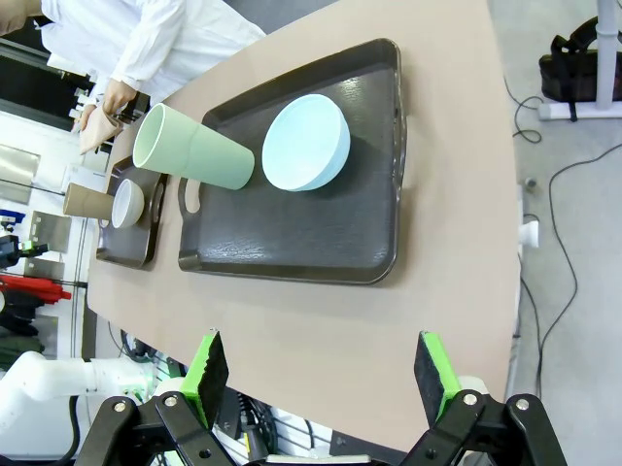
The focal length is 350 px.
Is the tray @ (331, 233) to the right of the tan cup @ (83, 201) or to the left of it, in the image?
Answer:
Right.
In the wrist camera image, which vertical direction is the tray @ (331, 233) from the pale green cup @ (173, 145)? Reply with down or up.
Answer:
Down.
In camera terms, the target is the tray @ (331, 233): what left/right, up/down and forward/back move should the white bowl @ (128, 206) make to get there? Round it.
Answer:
Right 41cm / down 6cm / back 28cm.
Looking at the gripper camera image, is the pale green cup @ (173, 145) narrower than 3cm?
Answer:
No.
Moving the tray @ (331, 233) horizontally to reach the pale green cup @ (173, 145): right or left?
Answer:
Left.
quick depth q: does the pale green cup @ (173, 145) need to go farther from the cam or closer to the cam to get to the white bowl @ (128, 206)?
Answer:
Farther.
